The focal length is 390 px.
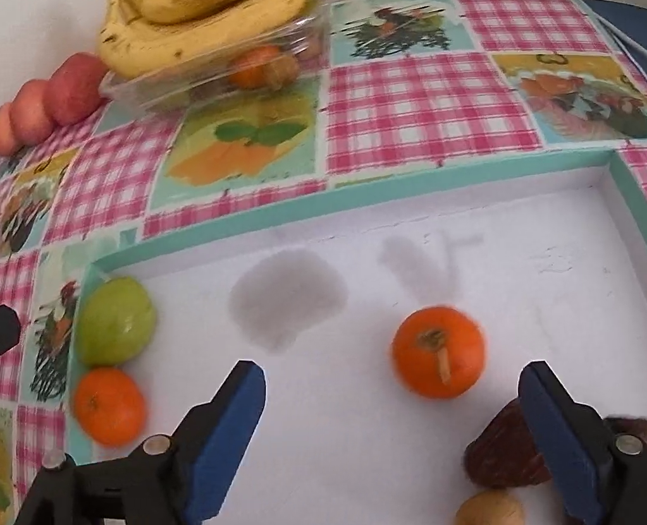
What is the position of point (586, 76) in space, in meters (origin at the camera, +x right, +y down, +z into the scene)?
(0.190, -0.142, 0.216)

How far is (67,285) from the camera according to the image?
23.5cm

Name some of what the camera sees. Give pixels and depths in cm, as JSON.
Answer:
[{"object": "mandarin", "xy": [439, 351], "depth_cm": 12.8}, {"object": "small brown nut", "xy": [489, 522], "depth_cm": 10.2}]

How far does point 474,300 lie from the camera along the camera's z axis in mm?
160

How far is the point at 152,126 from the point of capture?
0.963 ft

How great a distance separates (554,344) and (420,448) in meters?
0.072

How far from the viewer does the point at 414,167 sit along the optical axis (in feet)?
0.651

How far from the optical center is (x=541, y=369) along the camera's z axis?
0.090 m

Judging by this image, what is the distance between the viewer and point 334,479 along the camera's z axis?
0.465 ft

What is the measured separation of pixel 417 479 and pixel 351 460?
28 millimetres

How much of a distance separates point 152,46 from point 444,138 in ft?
0.700

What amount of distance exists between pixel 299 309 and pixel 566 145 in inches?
6.79

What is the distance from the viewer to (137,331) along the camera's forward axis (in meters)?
0.175

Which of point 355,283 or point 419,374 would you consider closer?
point 419,374

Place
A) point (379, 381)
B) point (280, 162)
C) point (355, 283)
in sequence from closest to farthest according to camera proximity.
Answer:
point (379, 381) → point (355, 283) → point (280, 162)

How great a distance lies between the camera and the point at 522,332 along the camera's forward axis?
14.8 centimetres

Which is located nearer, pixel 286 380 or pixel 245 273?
pixel 286 380

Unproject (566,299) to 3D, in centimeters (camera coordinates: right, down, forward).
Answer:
(10.7, 1.7, 14.8)
